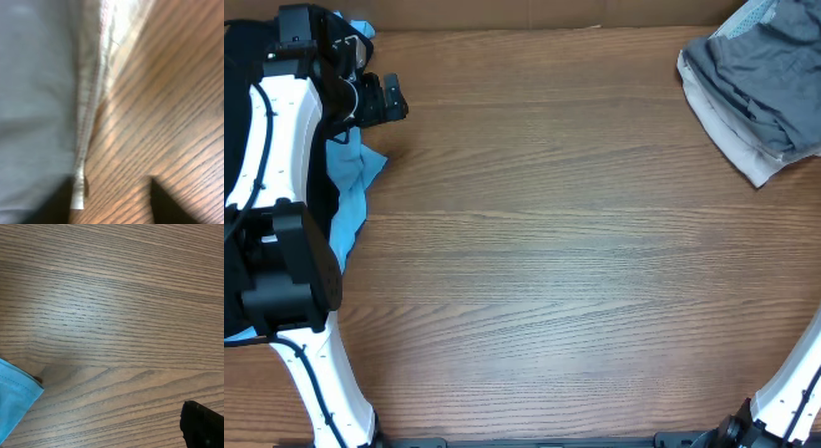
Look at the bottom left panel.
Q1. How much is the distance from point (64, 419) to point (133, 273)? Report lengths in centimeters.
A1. roughly 16.5 cm

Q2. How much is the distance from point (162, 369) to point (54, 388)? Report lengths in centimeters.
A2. roughly 12.3 cm

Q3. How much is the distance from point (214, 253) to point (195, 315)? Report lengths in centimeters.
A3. roughly 7.6 cm

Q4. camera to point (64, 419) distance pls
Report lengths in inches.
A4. Its depth is about 7.8 in.

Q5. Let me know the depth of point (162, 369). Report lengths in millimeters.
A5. Its depth is about 239 mm.

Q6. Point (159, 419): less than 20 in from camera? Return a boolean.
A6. true

